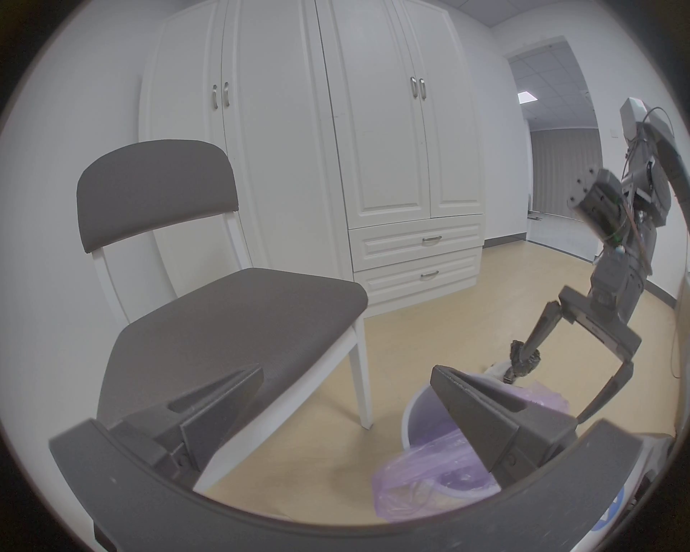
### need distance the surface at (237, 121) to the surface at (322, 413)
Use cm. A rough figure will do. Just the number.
102

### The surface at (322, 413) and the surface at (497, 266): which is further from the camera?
surface at (497, 266)

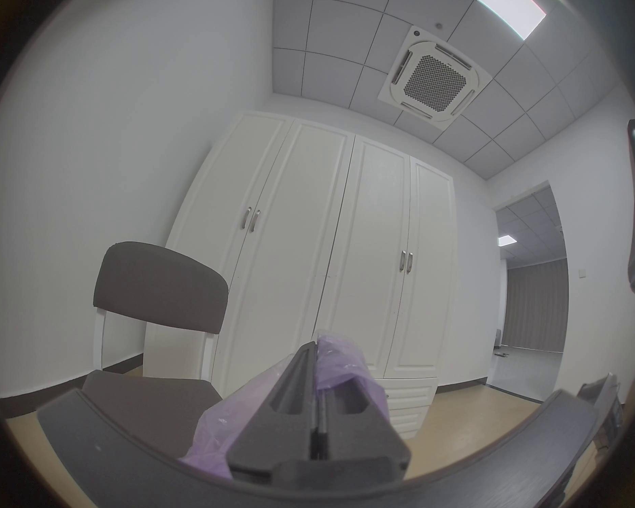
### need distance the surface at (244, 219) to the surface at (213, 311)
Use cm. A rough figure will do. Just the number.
45

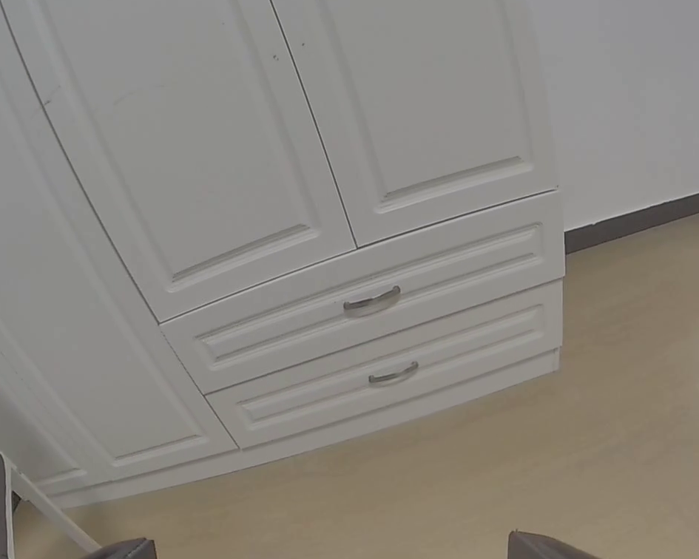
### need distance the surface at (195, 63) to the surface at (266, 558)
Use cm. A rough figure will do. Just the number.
89

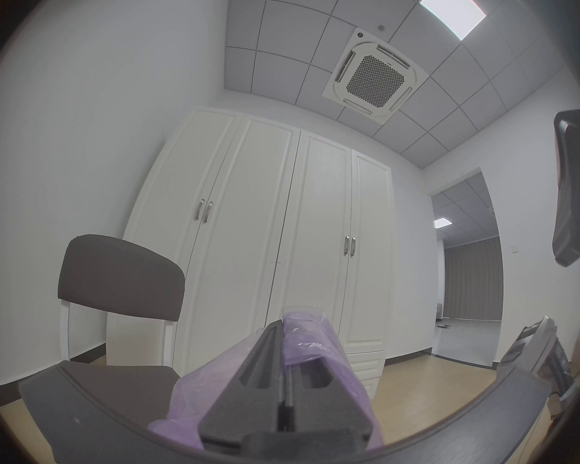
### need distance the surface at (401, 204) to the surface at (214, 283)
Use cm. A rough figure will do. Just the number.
230

